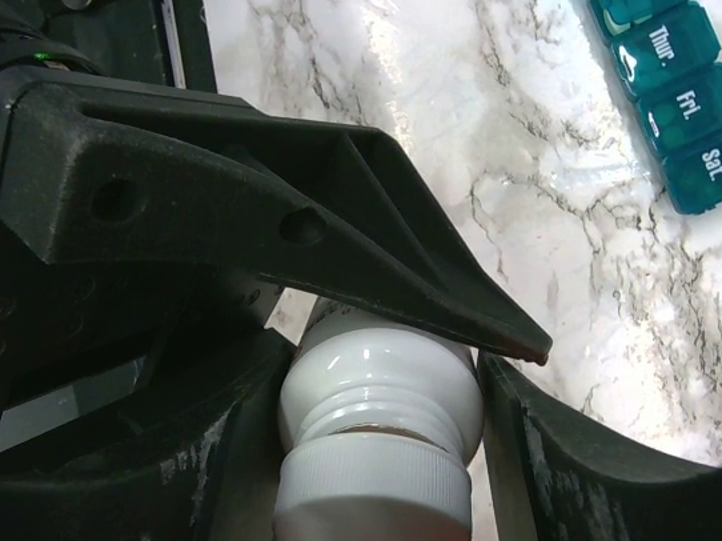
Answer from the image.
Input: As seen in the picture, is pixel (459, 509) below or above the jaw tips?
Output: Pixel (459, 509) appears below the jaw tips in the picture.
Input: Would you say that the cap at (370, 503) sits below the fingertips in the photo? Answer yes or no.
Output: Yes.
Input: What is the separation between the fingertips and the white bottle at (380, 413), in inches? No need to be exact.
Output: 2 in in a straight line.
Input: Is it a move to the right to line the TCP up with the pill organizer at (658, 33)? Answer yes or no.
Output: yes
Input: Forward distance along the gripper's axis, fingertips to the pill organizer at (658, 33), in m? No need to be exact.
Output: Close to 0.15 m.
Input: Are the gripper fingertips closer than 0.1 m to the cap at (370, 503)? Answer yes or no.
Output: yes
